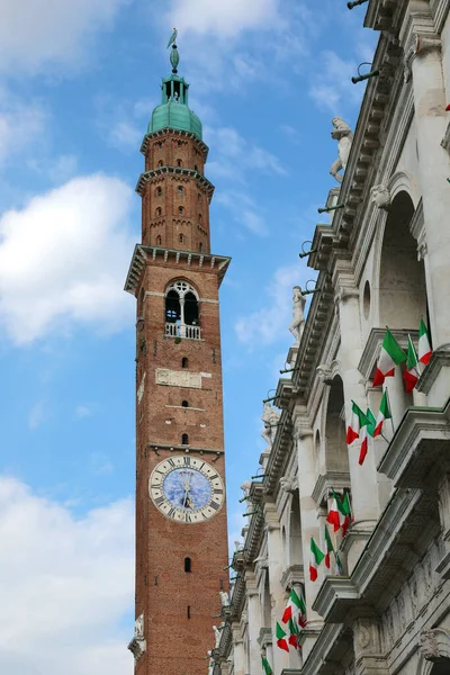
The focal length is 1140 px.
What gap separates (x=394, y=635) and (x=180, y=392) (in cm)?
5364

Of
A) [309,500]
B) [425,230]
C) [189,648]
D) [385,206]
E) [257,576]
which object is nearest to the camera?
[425,230]

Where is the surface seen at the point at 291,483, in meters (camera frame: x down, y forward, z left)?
(5.08, 39.59, -2.33)

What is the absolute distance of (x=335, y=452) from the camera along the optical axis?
34.5 metres

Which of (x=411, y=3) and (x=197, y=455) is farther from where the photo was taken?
(x=197, y=455)

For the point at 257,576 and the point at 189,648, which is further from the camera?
the point at 189,648

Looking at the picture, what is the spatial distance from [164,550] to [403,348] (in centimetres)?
4816

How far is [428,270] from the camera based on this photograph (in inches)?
900

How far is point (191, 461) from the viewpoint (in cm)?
7600

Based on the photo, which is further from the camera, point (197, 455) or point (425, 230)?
point (197, 455)

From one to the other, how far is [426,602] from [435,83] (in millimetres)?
10522

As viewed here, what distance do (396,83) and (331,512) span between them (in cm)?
1179

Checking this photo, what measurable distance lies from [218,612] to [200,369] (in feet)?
56.6

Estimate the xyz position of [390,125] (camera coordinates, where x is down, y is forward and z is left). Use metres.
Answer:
(-4.98, 26.69, -3.90)

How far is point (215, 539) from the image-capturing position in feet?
244

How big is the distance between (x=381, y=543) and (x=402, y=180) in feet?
26.8

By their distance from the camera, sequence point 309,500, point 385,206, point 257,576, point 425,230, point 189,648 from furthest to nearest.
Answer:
point 189,648, point 257,576, point 309,500, point 385,206, point 425,230

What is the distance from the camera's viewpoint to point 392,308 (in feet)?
92.4

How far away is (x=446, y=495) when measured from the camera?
20547 mm

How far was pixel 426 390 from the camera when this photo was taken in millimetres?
21219

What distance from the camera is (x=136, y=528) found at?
7825 centimetres

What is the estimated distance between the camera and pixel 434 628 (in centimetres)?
2195

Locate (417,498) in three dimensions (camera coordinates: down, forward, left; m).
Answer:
(3.09, 21.73, -3.69)
